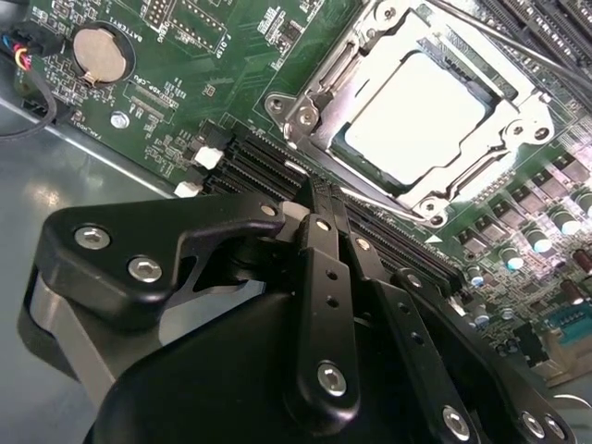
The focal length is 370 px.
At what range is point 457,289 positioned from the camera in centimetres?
18.9

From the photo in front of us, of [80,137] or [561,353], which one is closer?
[80,137]

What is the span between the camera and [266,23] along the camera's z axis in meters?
0.13

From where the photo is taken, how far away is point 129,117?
15.9cm

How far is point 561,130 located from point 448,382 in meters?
0.13

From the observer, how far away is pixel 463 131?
144 millimetres

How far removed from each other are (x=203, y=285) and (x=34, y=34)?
11.4 centimetres

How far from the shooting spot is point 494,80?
5.39 inches

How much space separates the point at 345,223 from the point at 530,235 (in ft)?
0.34

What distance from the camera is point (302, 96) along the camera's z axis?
143 millimetres

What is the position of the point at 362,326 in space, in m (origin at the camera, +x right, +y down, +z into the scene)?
(0.017, 0.026, 0.091)

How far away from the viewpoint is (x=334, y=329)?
75 mm

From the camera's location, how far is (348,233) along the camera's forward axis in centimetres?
12.8

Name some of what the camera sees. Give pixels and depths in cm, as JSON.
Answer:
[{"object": "cpu cover", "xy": [320, 88], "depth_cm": 13.9}]

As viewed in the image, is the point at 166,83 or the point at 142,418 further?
the point at 166,83

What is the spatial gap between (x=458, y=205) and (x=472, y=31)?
7.6 centimetres

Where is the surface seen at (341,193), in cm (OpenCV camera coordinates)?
(2.0, -1.1, 15.6)

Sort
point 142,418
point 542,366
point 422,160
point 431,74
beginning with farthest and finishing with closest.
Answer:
1. point 542,366
2. point 422,160
3. point 431,74
4. point 142,418
